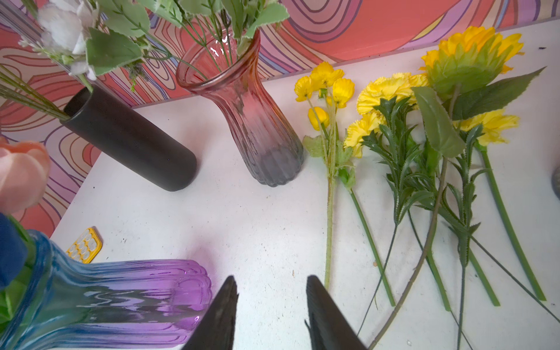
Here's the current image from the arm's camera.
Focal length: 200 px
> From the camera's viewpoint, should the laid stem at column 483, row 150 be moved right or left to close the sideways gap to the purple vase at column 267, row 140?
left
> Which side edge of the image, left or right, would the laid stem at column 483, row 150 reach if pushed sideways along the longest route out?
left
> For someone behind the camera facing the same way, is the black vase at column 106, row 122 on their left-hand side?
yes
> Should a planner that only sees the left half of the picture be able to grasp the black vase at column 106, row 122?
yes
